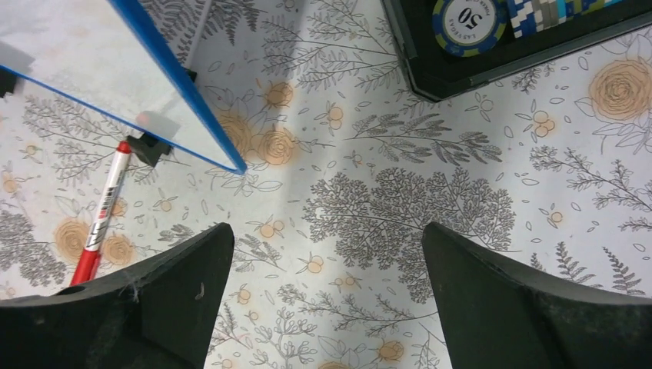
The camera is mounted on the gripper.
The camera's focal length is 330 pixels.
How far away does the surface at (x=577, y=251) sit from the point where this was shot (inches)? ~9.4in
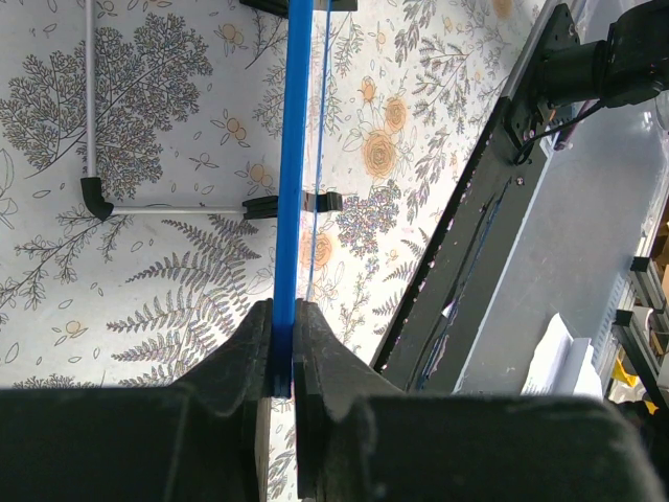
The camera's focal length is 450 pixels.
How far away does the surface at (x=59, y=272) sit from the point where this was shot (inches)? ~9.4in
